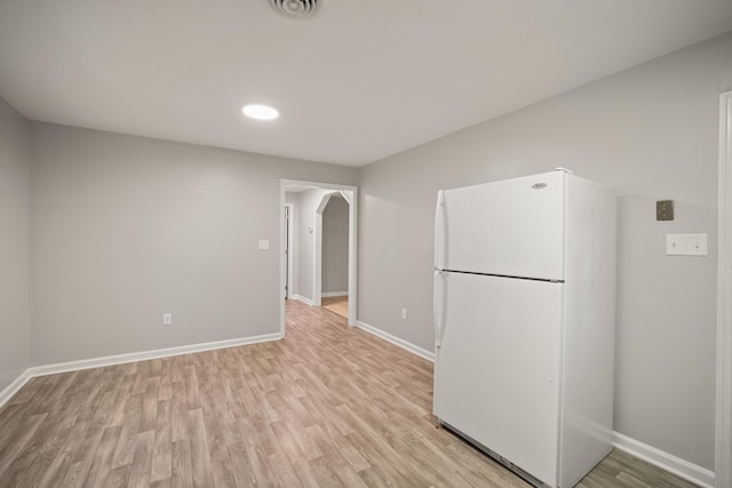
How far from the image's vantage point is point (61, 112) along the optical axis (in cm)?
279

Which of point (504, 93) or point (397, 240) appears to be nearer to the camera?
point (504, 93)

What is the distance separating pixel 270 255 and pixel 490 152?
2.92 metres

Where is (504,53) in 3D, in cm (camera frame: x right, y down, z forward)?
(82, -113, 186)

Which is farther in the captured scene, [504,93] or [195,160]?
[195,160]

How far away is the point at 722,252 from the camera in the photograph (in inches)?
63.8

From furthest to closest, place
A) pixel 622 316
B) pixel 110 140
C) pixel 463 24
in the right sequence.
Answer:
pixel 110 140
pixel 622 316
pixel 463 24

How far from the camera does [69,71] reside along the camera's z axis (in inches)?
82.5

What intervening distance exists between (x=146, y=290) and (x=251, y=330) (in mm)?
1253

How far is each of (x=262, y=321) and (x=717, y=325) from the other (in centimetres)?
409

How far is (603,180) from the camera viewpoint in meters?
2.12

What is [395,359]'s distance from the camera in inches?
139

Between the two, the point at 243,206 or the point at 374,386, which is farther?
the point at 243,206

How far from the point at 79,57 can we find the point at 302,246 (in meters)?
5.12

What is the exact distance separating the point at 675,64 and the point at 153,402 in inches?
168

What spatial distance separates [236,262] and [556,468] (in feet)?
11.9

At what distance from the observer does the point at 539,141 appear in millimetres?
2500

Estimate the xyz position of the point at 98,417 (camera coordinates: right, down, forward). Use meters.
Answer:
(-1.97, 1.28, 2.32)

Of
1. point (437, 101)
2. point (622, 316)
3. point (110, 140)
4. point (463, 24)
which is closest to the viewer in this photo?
point (463, 24)

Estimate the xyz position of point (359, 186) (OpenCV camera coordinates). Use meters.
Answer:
(-0.10, -0.89, 4.90)

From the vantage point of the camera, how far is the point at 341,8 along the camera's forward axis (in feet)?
4.93

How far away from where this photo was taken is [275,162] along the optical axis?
165 inches

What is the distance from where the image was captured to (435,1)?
4.79 ft
